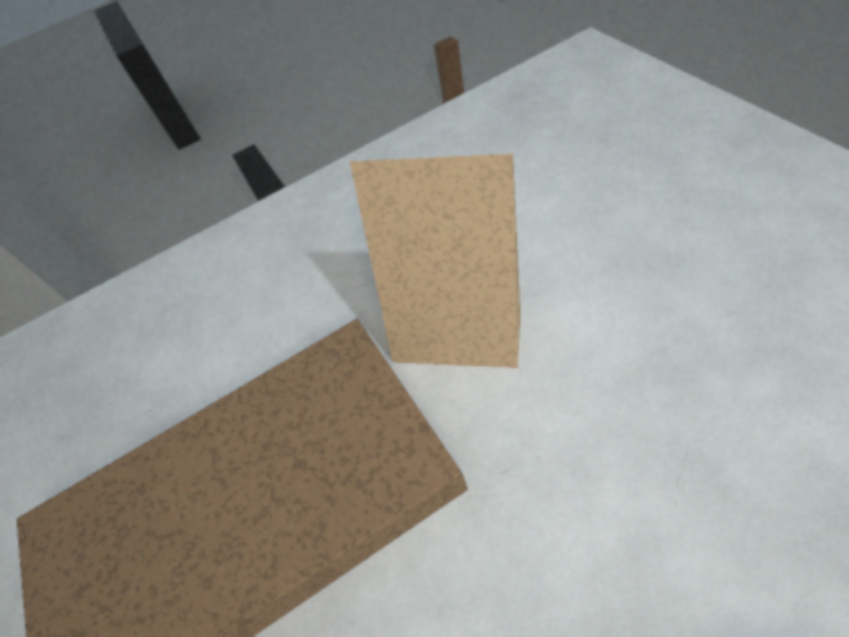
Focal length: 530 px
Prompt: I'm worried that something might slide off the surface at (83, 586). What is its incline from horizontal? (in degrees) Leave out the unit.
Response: 0

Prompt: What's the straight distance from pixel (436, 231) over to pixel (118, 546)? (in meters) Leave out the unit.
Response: 0.24

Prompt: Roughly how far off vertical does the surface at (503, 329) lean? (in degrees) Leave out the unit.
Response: 17

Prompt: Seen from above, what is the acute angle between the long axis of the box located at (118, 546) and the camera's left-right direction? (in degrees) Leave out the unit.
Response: 31

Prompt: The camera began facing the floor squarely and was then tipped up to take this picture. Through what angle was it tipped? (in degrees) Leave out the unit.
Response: 37

